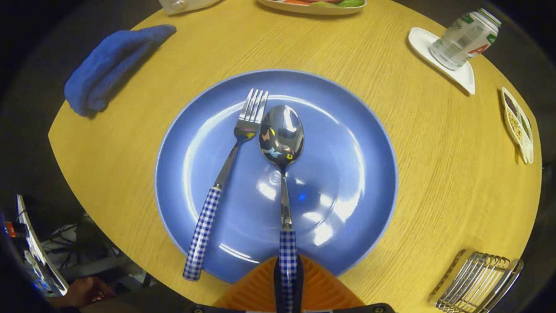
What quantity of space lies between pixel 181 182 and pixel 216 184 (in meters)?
0.039

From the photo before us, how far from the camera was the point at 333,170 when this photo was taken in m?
0.171

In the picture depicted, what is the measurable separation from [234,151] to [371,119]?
0.124 m

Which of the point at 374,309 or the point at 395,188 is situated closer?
the point at 374,309

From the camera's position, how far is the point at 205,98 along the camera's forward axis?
0.552 ft

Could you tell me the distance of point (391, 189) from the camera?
0.143m

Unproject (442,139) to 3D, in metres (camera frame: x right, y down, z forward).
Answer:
(0.197, -0.032, 0.182)

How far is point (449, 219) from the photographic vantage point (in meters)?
0.157

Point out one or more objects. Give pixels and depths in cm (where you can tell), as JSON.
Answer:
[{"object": "wire cutlery holder", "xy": [476, 285]}, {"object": "plate", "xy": [360, 134], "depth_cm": 16.9}, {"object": "spoon", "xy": [281, 134], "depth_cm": 16.1}, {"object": "fork", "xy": [248, 129], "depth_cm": 17.6}]

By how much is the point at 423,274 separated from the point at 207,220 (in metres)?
0.237

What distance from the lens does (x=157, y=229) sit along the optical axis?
0.173m

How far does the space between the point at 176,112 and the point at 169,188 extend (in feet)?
0.334

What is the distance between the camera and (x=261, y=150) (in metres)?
0.178

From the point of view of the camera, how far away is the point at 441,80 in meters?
0.206

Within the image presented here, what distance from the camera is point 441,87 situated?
203 millimetres

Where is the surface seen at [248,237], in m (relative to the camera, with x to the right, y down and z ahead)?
(-0.027, 0.080, 0.160)

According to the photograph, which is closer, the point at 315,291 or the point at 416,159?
the point at 315,291
